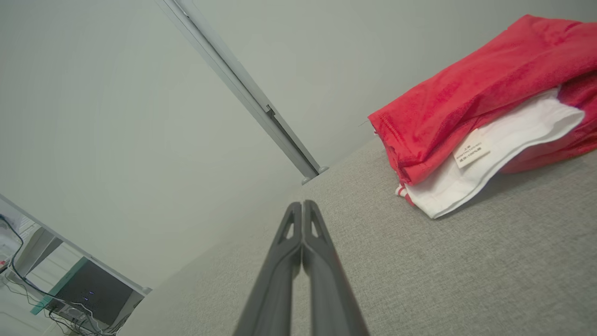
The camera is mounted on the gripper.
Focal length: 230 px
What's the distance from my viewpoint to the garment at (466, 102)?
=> The camera is separated from the garment at (466, 102) by 18.8 cm.
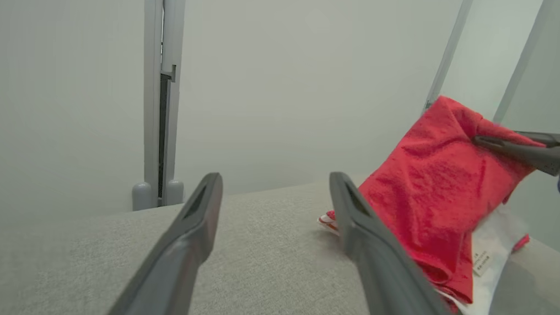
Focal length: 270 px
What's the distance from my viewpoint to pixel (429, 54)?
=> The camera is separated from pixel (429, 54) by 101.2 cm.
